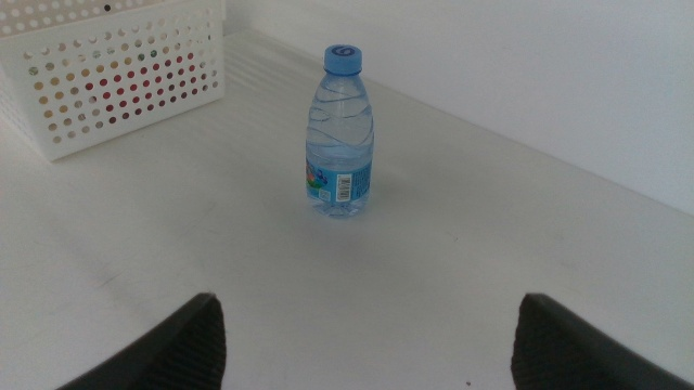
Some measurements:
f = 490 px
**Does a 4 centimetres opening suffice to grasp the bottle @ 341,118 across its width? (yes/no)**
No.

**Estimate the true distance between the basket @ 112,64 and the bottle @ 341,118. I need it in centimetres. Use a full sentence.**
The straight-line distance between the basket @ 112,64 and the bottle @ 341,118 is 27.2 centimetres.

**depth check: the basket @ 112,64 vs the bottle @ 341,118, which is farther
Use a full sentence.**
Of the basket @ 112,64 and the bottle @ 341,118, the more remote from the camera is the basket.

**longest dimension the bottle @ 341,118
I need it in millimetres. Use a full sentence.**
Based on the photo, the length of the bottle @ 341,118 is estimated at 167 millimetres.

